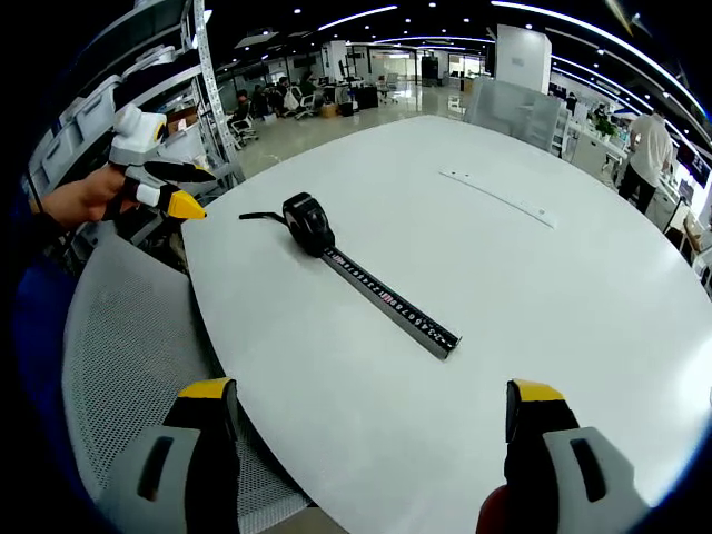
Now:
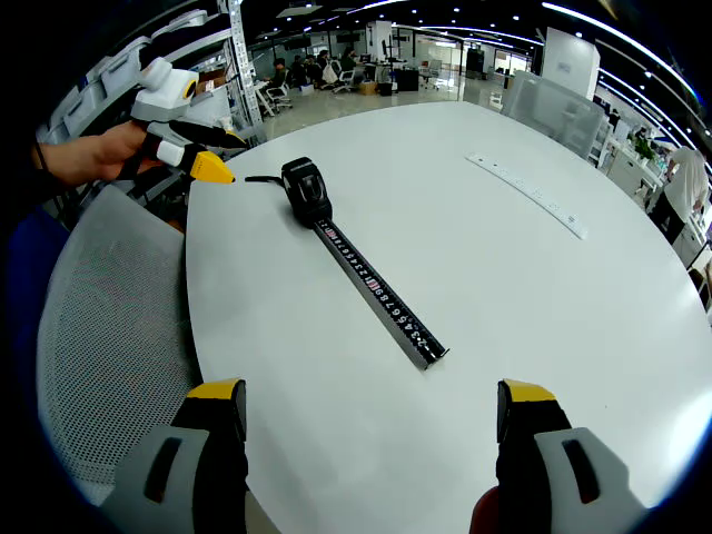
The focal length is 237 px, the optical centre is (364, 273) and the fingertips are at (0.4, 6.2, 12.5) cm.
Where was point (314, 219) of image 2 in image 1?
[320, 248]
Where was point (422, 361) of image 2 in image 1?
[441, 351]
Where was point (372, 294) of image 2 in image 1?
[388, 305]
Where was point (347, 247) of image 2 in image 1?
[356, 269]
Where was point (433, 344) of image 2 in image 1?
[447, 336]
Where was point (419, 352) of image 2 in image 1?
[438, 345]
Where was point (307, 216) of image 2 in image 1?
[314, 246]
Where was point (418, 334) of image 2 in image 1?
[434, 330]
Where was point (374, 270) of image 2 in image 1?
[384, 285]
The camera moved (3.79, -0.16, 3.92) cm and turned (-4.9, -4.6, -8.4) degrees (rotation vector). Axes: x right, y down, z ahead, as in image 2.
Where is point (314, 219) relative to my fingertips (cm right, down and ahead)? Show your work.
Match in image 1: (320, 248)
Lens distortion: small
With the camera's turn undone = (320, 248) rotated by (4.9, 4.6, 8.4) degrees = (345, 223)
Disparity in x = 345 - 314 = 31 px
Pixels from centre = 345 - 364 = -19 px
Depth = (focal length · move right - pixels from centre · move ahead) / disparity = (237 · 3.79 - (-19) · 3.92) / 31 = (898.23 - (-74.48)) / 31 = 972.71 / 31 = 31.4 cm
Right of the camera ≈ -6.9 cm
Down from the camera ≈ -7.3 cm
Offset = (right, down, depth) - fingertips = (-6.9, -7.3, 31.4) - (0.4, 6.2, 12.5) = (-7.3, -13.5, 18.9) cm
Between the fingers? no
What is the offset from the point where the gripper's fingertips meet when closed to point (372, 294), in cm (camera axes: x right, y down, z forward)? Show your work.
Match in image 1: (388, 305)
Lens distortion: small
With the camera's turn undone = (388, 305) rotated by (4.9, 4.6, 8.4) degrees = (404, 289)
Disparity in x = 404 - 372 = 32 px
Pixels from centre = 404 - 364 = 40 px
Depth = (focal length · move right - pixels from centre · move ahead) / disparity = (237 · 3.79 - 40 · 3.92) / 32 = (898.23 - 156.8) / 32 = 741.43 / 32 = 23.2 cm
Right of the camera = (x - centre x) · depth / focal length = (372 - 364) · 23.2 / 237 = 0.8 cm
Down from the camera = (y - centre y) · depth / focal length = (294 - 273) · 23.2 / 237 = 2.1 cm
Offset = (right, down, depth) - fingertips = (0.8, 2.1, 23.2) - (0.4, 6.2, 12.5) = (0.4, -4.1, 10.7) cm
Between the fingers? no
